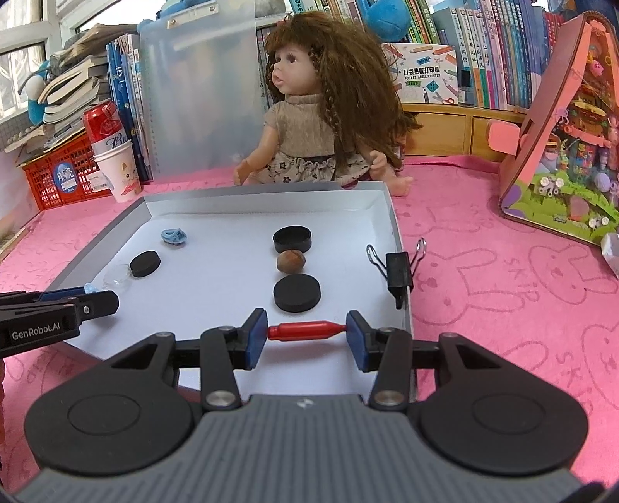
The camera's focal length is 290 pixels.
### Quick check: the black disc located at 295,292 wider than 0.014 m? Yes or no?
yes

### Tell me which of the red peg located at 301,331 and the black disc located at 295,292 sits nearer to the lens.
the red peg

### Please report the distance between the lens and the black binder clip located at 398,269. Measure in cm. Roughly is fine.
17 cm

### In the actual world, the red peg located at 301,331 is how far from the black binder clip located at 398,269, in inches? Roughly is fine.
3 in

